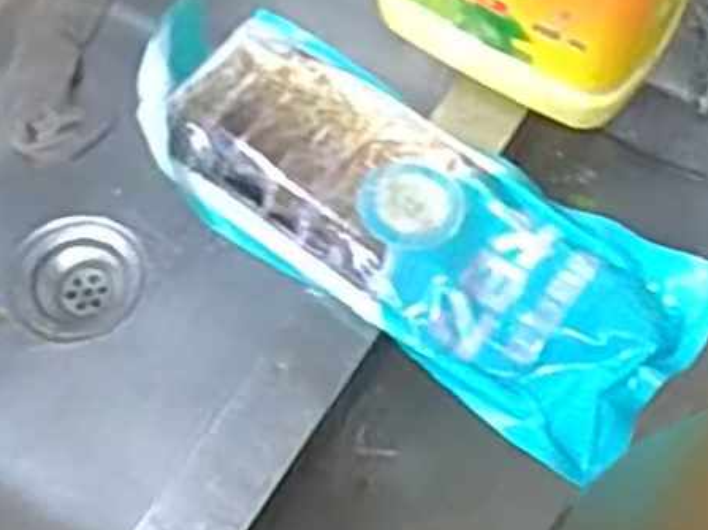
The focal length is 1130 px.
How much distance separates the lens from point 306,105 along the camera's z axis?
712 mm

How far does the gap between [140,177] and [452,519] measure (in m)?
0.476

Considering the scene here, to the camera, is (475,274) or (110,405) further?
(110,405)

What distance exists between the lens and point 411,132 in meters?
0.711

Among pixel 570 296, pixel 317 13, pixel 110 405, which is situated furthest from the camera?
pixel 317 13

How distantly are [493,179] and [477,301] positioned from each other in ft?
0.285

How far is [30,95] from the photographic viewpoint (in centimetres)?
104.3

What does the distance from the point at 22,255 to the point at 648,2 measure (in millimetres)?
592

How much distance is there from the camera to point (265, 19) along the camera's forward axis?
2.517 ft

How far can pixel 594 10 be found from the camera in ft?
2.111

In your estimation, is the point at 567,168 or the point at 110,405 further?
the point at 110,405

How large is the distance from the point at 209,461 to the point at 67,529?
11.92 inches

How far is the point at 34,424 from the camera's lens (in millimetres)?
944

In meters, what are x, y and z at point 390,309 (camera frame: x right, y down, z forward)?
(0.022, 0.026, 0.664)

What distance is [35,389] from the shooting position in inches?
37.62

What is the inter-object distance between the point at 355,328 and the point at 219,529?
143 mm

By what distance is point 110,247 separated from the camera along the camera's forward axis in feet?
3.318

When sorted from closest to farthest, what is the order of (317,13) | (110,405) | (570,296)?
(570,296), (110,405), (317,13)

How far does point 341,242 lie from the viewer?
2.217 feet

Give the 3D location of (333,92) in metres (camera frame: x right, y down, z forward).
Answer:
(-0.013, -0.110, 0.727)

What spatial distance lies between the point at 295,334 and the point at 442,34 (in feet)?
0.727

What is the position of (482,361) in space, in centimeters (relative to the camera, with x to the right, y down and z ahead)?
(7.5, 5.6, 65.4)

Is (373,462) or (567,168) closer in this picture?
(373,462)
